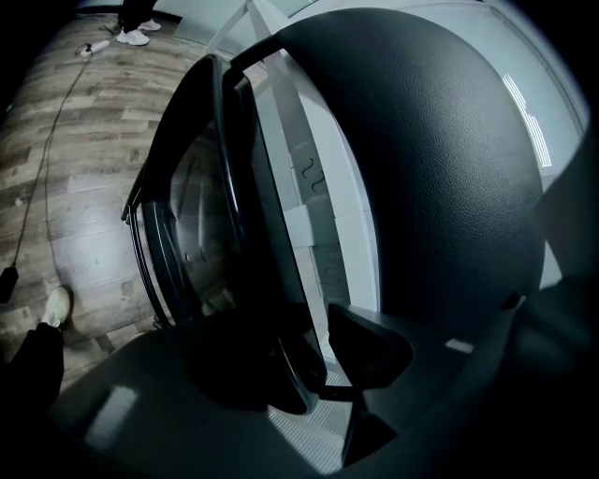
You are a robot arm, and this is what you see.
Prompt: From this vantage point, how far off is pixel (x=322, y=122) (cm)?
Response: 11.6

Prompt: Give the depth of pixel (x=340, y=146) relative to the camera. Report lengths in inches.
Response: 4.5

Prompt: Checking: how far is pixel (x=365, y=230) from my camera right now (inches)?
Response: 4.8

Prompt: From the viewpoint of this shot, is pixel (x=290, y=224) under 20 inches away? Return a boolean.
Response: True

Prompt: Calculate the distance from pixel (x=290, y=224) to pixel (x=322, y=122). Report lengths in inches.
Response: 5.0

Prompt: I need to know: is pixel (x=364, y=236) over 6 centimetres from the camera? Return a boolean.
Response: True

